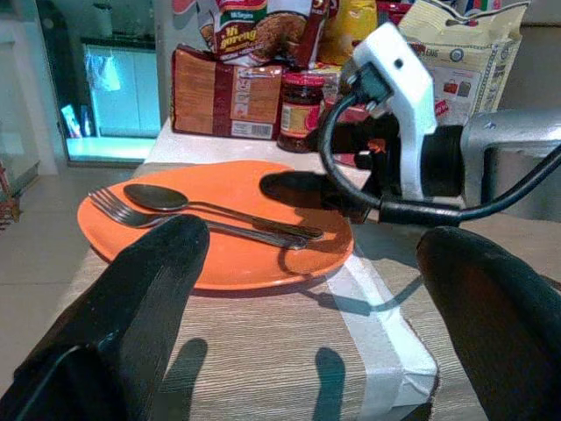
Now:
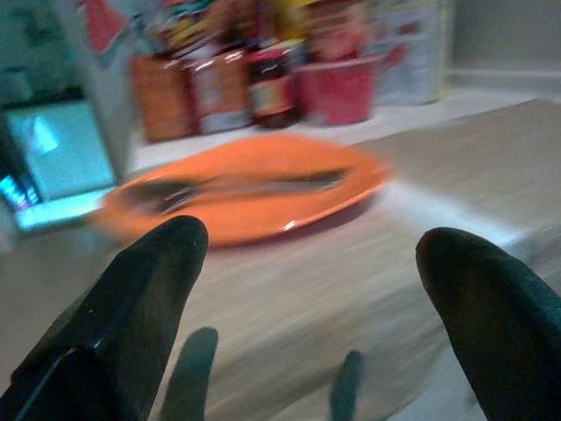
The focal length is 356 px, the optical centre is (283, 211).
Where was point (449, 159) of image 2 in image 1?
hidden
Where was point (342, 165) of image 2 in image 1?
[317, 225]
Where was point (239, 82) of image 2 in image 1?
[272, 97]
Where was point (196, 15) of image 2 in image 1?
[246, 25]
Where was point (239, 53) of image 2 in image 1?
[279, 70]
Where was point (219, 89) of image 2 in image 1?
[251, 100]
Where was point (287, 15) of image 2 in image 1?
[340, 42]
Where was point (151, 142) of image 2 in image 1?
[175, 132]
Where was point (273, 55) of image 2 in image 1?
[308, 82]
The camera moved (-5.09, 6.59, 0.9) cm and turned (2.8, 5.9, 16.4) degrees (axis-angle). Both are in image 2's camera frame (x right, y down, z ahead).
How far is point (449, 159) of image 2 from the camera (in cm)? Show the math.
In image 1: hidden, so can't triangulate
Depth by eye ≈ 33.0 cm
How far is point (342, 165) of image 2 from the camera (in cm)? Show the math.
In image 1: (317, 225)
Lens distortion: small
Without the rotation = (317, 225) rotated by (-2.8, -5.9, -16.4) degrees = (286, 237)
Disparity in y = 237 - 165 = 72 px
Pixels from centre = 237 - 211 = 26 px
Depth = (focal length * move down - pixels from centre * move ahead) / disparity = (356 * 6.59 - 26 * 0.9) / 72 = (2346.04 - 23.4) / 72 = 2322.64 / 72 = 32.3 cm
